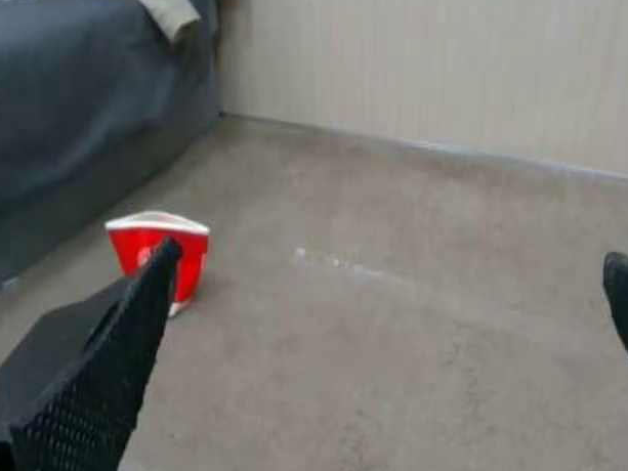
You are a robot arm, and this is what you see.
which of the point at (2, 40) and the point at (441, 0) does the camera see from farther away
point at (441, 0)
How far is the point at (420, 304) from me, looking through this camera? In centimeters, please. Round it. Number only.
75
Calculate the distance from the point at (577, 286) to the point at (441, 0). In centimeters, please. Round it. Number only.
53
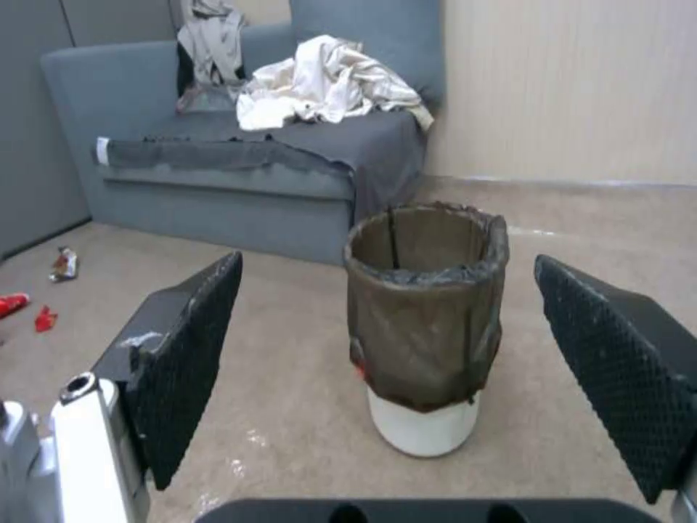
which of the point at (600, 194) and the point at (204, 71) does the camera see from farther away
point at (204, 71)
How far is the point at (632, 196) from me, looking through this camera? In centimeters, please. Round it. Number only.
125
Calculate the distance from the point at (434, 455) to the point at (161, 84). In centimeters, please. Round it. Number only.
179
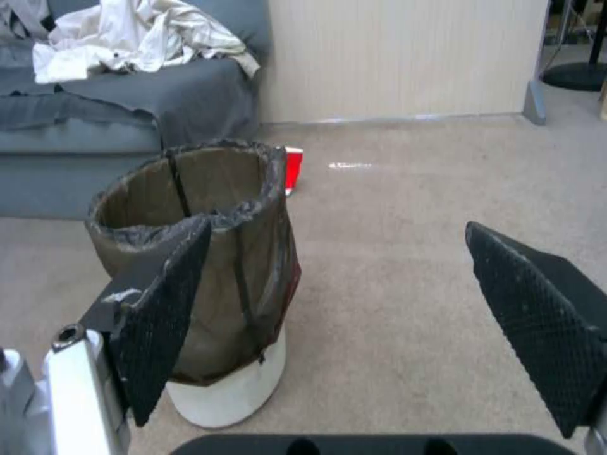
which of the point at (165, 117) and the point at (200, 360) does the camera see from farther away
point at (165, 117)
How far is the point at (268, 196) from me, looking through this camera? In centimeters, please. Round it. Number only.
35
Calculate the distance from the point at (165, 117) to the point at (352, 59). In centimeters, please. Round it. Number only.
88
